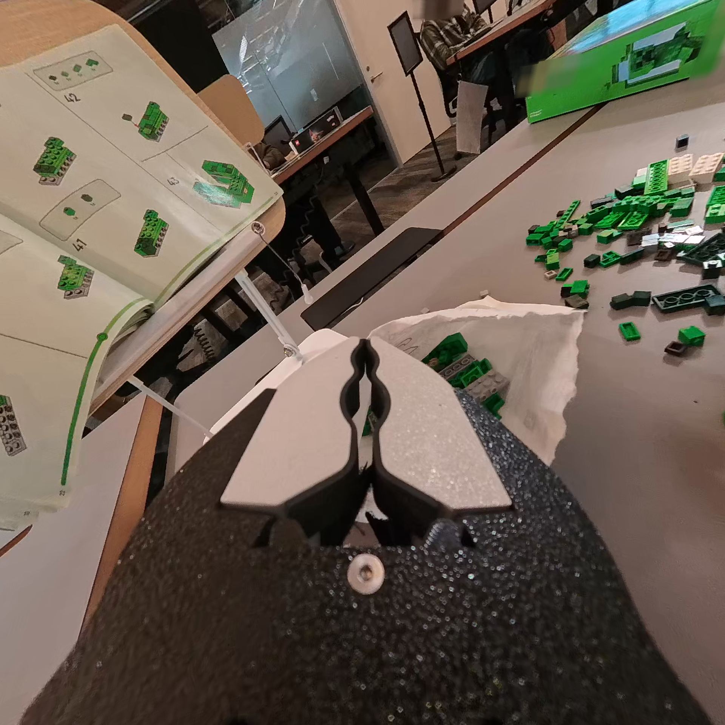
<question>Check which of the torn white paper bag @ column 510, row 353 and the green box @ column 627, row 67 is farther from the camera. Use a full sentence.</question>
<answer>Comparing the green box @ column 627, row 67 and the torn white paper bag @ column 510, row 353, the more distant object is the green box.</answer>
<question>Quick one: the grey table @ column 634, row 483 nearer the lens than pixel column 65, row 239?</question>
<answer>yes</answer>
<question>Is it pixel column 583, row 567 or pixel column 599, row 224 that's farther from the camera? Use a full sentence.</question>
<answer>In terms of distance to the camera, between pixel column 583, row 567 and pixel column 599, row 224 the larger belongs to pixel column 599, row 224.</answer>
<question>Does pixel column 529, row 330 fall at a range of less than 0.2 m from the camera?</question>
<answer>yes</answer>
